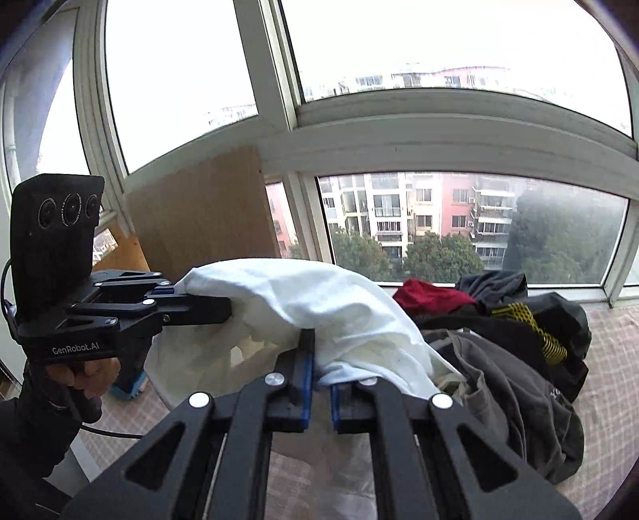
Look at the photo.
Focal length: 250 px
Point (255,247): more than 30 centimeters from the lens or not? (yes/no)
yes
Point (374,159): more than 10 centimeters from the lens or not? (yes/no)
yes
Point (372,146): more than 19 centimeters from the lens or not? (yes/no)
yes
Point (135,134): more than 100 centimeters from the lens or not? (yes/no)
no
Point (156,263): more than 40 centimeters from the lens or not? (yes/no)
yes
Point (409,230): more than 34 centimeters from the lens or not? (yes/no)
yes
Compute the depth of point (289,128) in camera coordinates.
36.1 centimeters
